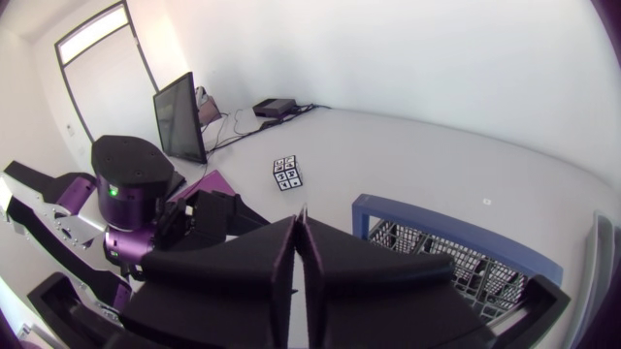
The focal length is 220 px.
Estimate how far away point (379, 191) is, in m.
0.466
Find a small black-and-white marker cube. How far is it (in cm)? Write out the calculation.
Pixel: (287, 174)
Opposite edges: (283, 158), (291, 188)
Apparent size = √((291 − 283)² + (188 − 158)²) = 31 px
Physical size ≈ 8.3 cm
Depth = focal length × physical size ÷ apparent size = 220 × 8.3 ÷ 31 = 58.9 cm
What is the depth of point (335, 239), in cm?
6.6
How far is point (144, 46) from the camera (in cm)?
171.0
